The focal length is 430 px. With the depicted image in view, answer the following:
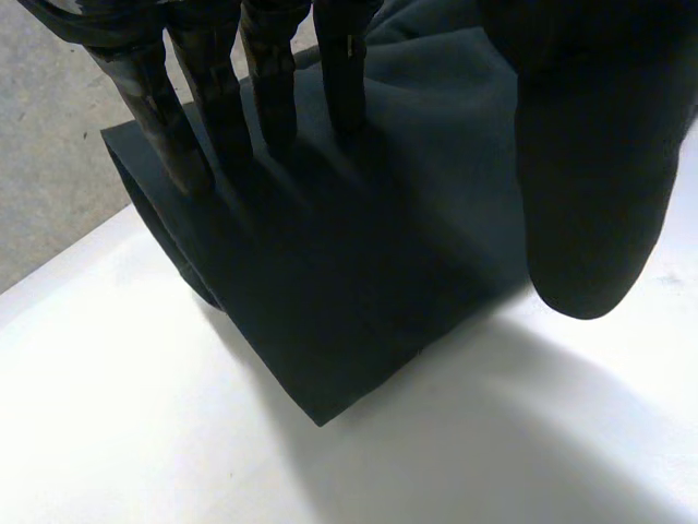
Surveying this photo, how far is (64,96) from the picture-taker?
52.5cm

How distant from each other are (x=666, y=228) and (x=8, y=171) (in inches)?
26.65

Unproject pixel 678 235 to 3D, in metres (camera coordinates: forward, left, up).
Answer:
(0.263, -0.204, 0.019)

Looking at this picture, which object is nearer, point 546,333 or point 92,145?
point 546,333

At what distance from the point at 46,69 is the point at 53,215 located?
17.9 cm

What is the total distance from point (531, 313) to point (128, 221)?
49.5 centimetres

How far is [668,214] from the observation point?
0.905 ft

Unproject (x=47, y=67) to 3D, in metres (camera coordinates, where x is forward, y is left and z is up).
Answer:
(0.508, 0.362, 0.238)

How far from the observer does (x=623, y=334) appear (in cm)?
22.5

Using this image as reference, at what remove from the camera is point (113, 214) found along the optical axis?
593 mm

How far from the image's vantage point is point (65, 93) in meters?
0.525

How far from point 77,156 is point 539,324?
58.3 cm

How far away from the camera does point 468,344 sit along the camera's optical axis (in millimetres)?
246

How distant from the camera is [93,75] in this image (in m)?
0.533

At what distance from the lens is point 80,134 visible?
1.790 ft

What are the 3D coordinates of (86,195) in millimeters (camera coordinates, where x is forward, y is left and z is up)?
(571, 354, 94)

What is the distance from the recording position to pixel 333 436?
0.230 metres

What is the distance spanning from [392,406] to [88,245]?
0.476 m

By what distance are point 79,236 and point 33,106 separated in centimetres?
16.7
